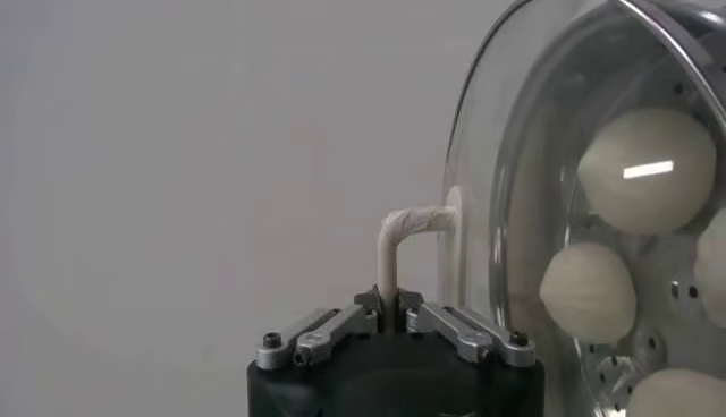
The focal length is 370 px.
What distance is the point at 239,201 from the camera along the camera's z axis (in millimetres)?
567

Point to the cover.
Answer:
(499, 147)

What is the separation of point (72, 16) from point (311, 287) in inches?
23.42

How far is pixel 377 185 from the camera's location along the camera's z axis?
573mm

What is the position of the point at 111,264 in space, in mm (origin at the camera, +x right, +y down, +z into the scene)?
(-373, 80, 544)

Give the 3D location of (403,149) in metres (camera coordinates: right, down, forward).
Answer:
(0.060, -0.095, 0.582)

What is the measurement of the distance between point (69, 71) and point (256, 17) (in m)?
0.310

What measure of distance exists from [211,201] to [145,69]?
0.822ft

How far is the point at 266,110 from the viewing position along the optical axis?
59.5 centimetres

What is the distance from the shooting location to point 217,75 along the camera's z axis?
605mm

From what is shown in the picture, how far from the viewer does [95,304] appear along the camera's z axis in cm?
53.4

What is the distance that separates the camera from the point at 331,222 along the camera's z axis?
0.564 meters

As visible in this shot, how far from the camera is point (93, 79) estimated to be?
59.2cm

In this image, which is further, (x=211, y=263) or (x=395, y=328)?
(x=211, y=263)

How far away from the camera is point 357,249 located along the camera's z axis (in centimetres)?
55.7

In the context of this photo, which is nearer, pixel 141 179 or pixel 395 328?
pixel 395 328

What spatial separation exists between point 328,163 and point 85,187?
0.371m
